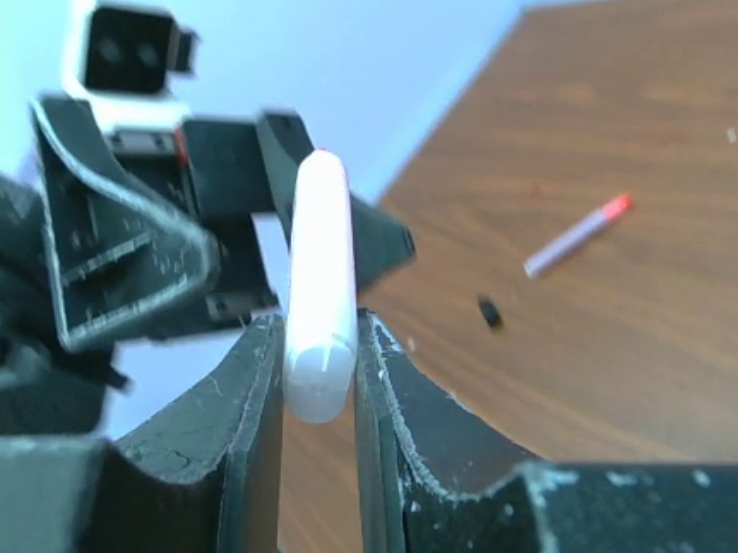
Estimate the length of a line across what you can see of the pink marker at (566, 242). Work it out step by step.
Physical size ≈ 10.6 cm
Opposite edges: (526, 272), (629, 196)
Size in pixels = √((629 - 526)² + (272 - 196)²) = 128 px
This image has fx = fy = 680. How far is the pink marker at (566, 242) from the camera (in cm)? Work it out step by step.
Depth = focal length · physical size / size in pixels = 680 · 10.6 / 128 = 56.3 cm
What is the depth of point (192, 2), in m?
0.730
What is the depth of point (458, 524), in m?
0.044
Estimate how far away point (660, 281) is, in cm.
49.6
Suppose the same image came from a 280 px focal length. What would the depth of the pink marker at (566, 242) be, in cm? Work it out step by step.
Depth = focal length · physical size / size in pixels = 280 · 10.6 / 128 = 23.2 cm
